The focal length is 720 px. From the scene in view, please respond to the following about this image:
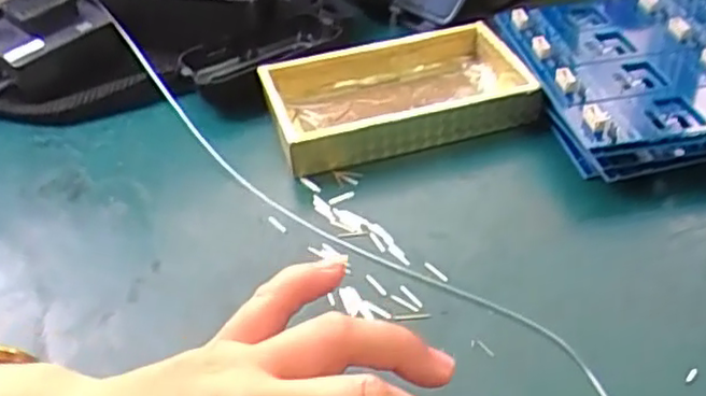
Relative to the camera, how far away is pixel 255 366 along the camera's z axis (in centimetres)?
23.0

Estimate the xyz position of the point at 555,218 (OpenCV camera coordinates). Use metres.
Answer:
(0.103, 0.011, 0.364)

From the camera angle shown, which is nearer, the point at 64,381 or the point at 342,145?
the point at 64,381

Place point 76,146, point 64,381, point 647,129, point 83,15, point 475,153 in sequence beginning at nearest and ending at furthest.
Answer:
1. point 64,381
2. point 647,129
3. point 475,153
4. point 76,146
5. point 83,15

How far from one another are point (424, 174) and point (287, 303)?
0.582 ft

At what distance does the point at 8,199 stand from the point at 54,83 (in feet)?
0.355

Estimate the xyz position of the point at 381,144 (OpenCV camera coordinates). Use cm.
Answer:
(1.6, -3.1, 41.3)

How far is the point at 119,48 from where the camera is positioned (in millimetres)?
500

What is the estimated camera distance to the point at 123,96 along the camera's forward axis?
496 mm

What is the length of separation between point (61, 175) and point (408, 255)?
0.227 metres

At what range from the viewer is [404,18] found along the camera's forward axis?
0.530 meters

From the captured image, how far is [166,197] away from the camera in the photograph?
426mm

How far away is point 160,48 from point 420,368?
14.76 inches

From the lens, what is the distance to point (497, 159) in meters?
0.416

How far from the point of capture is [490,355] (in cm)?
30.4

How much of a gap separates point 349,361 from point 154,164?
26.0 cm

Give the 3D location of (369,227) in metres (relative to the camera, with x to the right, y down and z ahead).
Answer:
(0.009, 0.015, 0.373)

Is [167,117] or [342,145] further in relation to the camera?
[167,117]

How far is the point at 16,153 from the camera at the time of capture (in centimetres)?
46.7

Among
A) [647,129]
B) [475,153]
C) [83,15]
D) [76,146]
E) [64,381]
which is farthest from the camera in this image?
[83,15]

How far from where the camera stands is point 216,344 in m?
0.247

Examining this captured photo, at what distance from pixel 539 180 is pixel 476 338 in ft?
0.387
